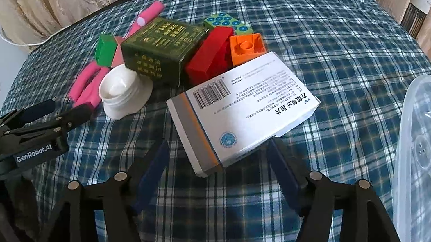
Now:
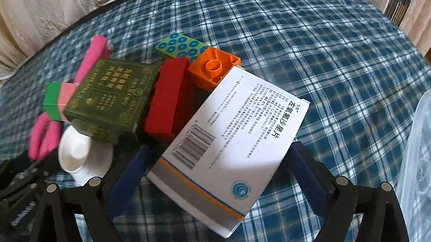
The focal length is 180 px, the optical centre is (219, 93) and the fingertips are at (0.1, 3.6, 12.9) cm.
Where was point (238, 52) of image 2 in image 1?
[266, 29]
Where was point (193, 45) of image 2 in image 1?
[235, 24]
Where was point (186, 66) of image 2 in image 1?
[229, 34]
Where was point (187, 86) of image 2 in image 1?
[226, 49]
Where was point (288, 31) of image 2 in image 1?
[307, 20]
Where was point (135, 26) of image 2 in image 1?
[179, 5]
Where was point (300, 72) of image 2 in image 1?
[313, 48]
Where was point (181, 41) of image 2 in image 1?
[226, 19]
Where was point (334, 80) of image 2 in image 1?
[341, 57]
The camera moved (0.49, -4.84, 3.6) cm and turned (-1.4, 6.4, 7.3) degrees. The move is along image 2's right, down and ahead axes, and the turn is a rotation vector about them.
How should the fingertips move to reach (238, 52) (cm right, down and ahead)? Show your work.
In image 1: (266, 29)
Lens distortion: too large to triangulate
Depth by eye ≈ 17.4 cm
Right of the camera ≈ 1.9 cm
Down from the camera ≈ -4.1 cm
Offset = (right, down, depth) - fingertips = (1.9, -4.1, 17.4) - (0.1, 3.6, 12.9) = (1.8, -7.7, 4.5) cm
If I closed now, would that point be between the fingertips? no
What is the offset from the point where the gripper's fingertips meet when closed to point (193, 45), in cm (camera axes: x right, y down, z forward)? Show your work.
In image 1: (235, 24)
Lens distortion: too large to triangulate
Depth by eye ≈ 16.8 cm
Right of the camera = (x - centre x) × depth / focal length = (193 - 219) × 16.8 / 180 = -2.4 cm
Down from the camera = (y - centre y) × depth / focal length = (45 - 93) × 16.8 / 180 = -4.5 cm
Offset = (right, down, depth) - fingertips = (-2.4, -4.5, 16.8) - (0.1, 3.6, 12.9) = (-2.5, -8.1, 3.9) cm
If I closed now, would that point be between the fingertips? no
